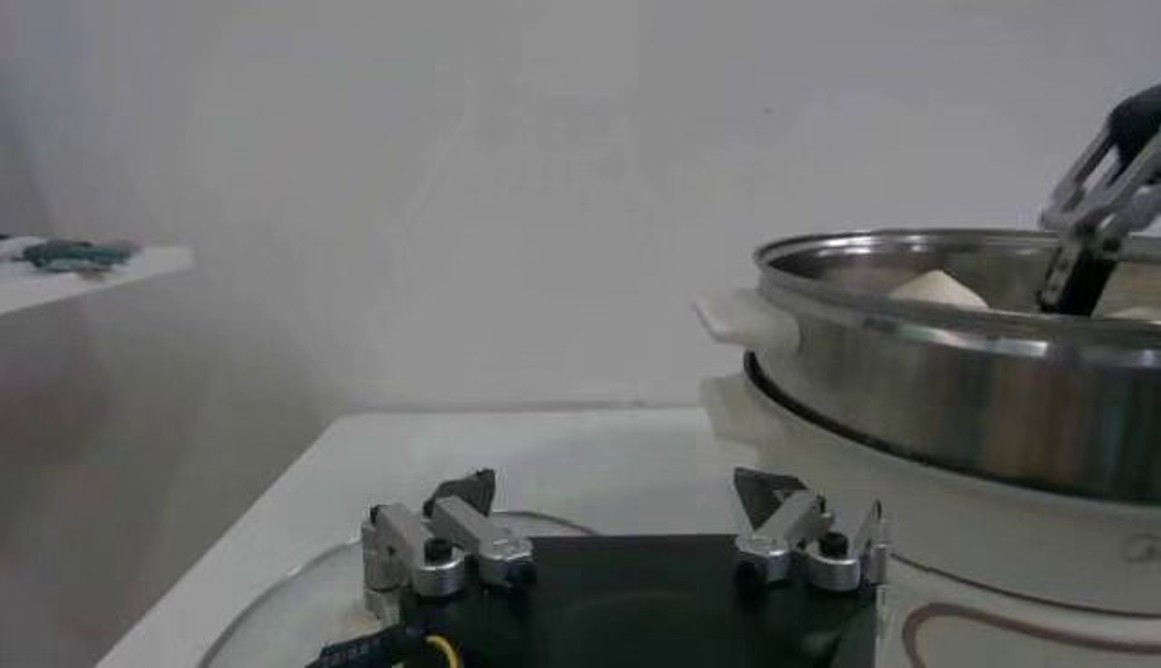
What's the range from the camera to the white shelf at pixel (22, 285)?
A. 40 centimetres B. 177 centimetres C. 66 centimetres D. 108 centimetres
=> A.
